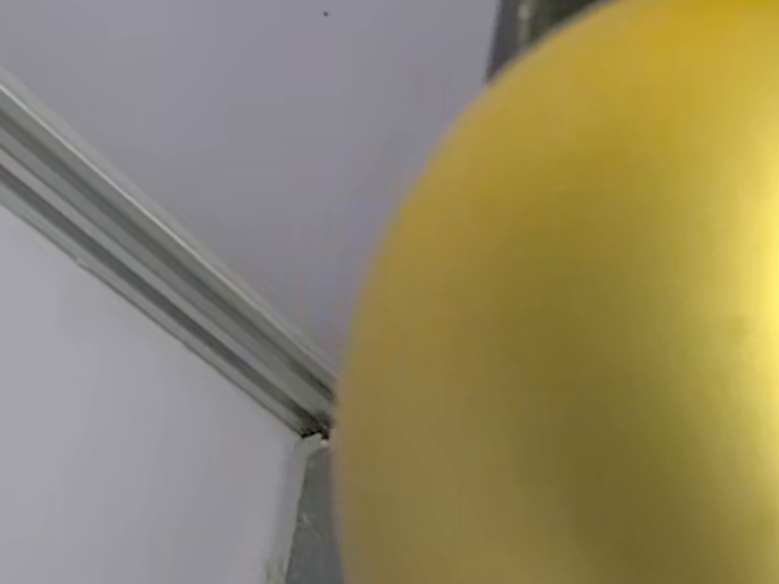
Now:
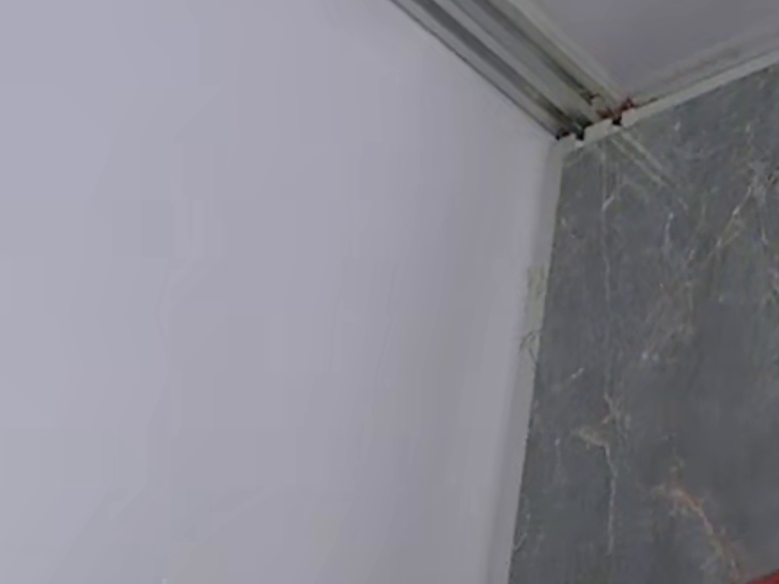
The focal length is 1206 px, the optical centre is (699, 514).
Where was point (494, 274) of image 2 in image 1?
[229, 568]
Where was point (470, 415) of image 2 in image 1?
out of view
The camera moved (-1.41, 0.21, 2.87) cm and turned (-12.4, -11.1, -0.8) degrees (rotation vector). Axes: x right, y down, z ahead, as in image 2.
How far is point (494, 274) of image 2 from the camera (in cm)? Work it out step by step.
Same point in image 1: (229, 568)
Lens distortion: small, but non-square pixels can throw off triangulation
Depth by eye ~ 71.5 cm
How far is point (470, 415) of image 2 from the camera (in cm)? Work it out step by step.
Same point in image 1: out of view, so can't triangulate
Depth by eye ~ 69.0 cm
